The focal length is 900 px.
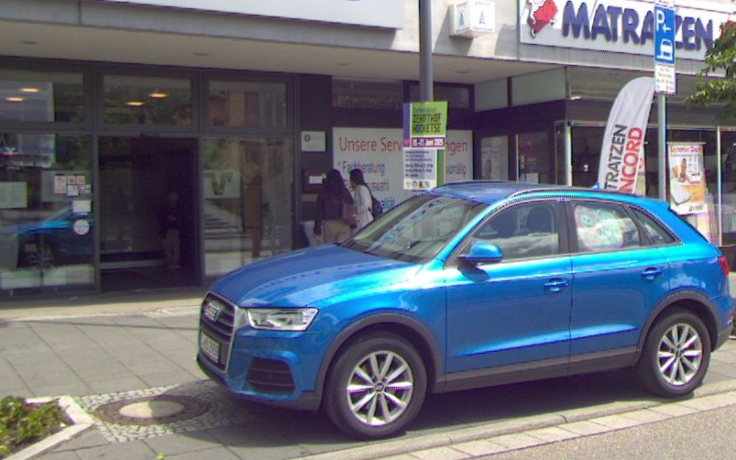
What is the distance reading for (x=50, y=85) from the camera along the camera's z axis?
15.5m

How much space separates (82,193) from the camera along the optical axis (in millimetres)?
12757

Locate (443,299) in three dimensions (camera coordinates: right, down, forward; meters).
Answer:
(0.51, 0.44, 6.04)

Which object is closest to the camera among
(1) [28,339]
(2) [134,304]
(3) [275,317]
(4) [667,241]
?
(3) [275,317]

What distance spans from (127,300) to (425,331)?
18.7 ft

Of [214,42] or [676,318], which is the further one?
[214,42]

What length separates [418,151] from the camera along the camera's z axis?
8.95 metres

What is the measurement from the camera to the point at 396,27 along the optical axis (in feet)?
39.2

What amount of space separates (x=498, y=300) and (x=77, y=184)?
27.2 feet

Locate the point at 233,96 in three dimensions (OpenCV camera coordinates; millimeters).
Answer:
(-2222, -2158, 15310)

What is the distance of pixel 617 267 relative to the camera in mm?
6658

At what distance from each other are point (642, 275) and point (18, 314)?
632 centimetres

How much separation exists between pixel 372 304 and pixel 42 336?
13.4ft

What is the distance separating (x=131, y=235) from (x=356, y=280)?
1310 centimetres

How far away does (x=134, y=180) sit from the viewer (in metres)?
17.8

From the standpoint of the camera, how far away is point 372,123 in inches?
586

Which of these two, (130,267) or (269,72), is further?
(130,267)

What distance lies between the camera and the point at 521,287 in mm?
6337

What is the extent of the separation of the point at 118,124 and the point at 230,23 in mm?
2931

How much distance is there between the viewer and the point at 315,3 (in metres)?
11.1

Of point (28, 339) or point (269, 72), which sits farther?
point (269, 72)

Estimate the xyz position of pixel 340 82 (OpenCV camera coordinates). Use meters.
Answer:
(-0.47, -2.54, 16.18)

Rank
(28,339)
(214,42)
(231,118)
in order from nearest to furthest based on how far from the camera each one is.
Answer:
(28,339), (214,42), (231,118)
